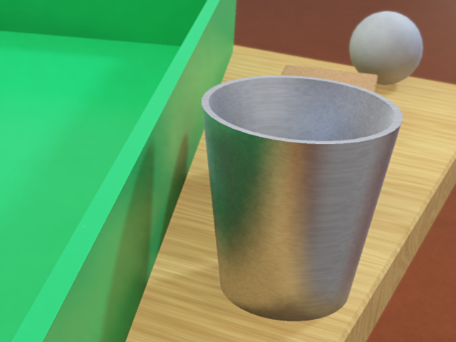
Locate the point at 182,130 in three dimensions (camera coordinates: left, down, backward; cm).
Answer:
(2.5, -2.2, -49.4)

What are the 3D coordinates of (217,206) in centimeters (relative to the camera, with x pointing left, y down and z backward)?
(0.4, 1.5, -39.3)

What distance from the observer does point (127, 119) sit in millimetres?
608

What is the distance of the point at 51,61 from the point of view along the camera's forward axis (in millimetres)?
716

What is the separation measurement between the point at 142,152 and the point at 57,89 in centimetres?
30.0

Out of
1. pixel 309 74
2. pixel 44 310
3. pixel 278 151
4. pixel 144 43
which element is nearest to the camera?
pixel 44 310

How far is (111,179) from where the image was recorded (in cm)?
34.5

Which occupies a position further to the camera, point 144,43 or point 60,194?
point 144,43

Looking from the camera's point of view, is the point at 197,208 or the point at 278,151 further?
the point at 197,208

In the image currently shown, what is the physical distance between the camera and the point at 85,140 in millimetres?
570

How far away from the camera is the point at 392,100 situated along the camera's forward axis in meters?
0.686

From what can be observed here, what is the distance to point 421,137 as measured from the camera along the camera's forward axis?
617 mm

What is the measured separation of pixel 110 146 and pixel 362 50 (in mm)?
233

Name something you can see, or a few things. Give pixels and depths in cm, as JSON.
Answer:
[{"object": "cup", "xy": [294, 188], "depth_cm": 36.3}]

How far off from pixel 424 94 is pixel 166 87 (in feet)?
1.033

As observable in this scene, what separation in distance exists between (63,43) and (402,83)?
0.927 feet

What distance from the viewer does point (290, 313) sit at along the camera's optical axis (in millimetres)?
396

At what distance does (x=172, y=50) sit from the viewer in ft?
2.504
